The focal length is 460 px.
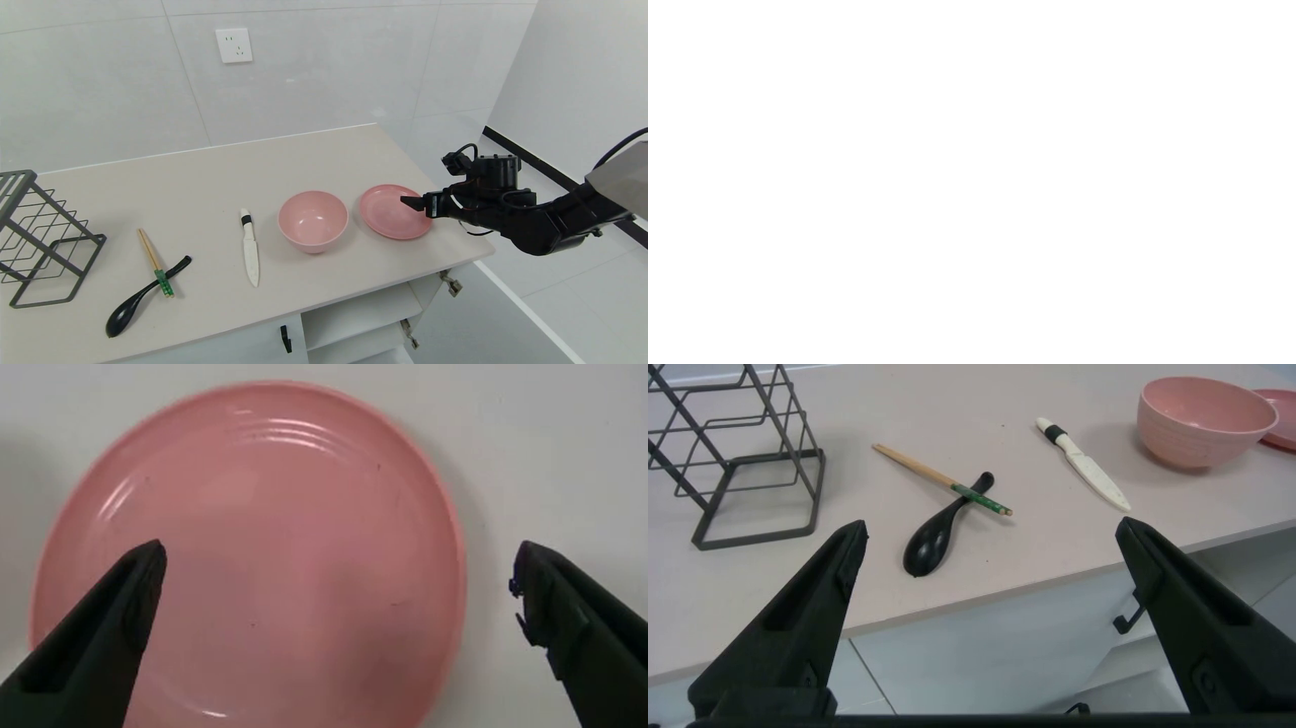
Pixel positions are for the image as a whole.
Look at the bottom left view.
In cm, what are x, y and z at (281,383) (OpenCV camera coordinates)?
(-1.8, -6.7, 19.0)

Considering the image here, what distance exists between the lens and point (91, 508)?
7.61 inches

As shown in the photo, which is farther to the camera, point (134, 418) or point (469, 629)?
point (134, 418)

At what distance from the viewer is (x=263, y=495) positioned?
18.5 cm

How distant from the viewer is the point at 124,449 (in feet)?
0.648

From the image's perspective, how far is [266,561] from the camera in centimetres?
17.9

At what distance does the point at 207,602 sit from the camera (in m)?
0.179

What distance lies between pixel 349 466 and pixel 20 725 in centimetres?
14.1

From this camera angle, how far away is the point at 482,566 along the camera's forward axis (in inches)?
6.29

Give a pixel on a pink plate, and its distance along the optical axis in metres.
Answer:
[252, 580], 0.178 metres

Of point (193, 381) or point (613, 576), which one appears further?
point (193, 381)

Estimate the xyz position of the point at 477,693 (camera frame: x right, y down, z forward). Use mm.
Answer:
(49, 47, 146)

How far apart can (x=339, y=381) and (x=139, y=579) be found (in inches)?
5.37

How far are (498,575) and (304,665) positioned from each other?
0.244 feet

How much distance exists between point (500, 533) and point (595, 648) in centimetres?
7.9

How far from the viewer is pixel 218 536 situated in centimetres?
18.6

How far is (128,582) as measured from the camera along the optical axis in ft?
0.324
